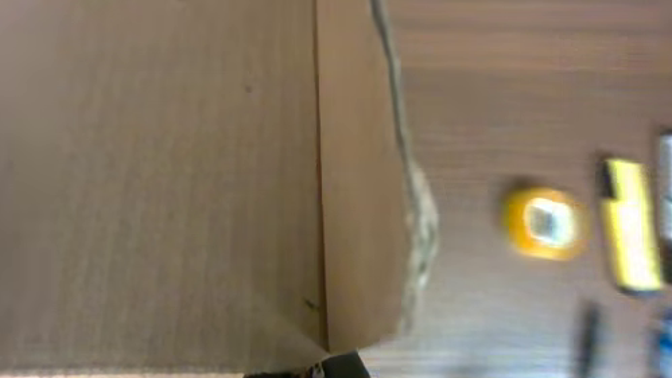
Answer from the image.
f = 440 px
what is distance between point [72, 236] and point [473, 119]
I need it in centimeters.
I get 32.4 cm.
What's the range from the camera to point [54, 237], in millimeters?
151 mm from the camera.
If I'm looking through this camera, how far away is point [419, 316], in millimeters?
Roughly 355 mm from the viewpoint.
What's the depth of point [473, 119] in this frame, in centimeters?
Depth: 38.3 cm.
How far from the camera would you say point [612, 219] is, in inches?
It's roughly 15.6 in from the lens.
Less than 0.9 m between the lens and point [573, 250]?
Yes.
